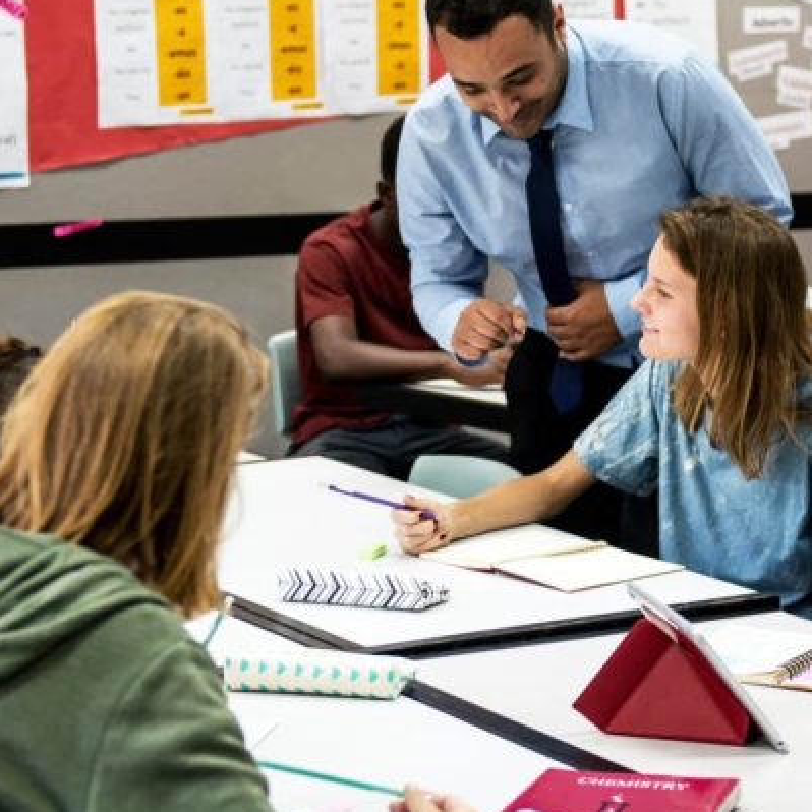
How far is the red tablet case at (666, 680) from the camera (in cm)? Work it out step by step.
Opposite edges: (623, 637), (758, 741)
True span ≈ 18.3 cm
Span in the image = √((758 − 623)² + (741 − 637)²) = 170 px
Focal length ≈ 2250 px
Depth = focal length × true span ÷ span in the image = 2250 × 18.3 ÷ 170 = 242.2 cm
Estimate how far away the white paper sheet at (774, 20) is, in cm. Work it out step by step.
Opposite edges: (741, 20), (801, 20)
True span ≈ 16.2 cm
Span in the image = 801 − 741 = 60 px
Depth = focal length × true span ÷ span in the image = 2250 × 16.2 ÷ 60 = 607.5 cm
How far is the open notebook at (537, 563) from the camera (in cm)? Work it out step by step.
Opposite edges: (427, 555), (677, 571)
True span ≈ 35.6 cm
Span in the image = √((677 − 427)² + (571 − 555)²) = 251 px
Depth = focal length × true span ÷ span in the image = 2250 × 35.6 ÷ 251 = 319.1 cm
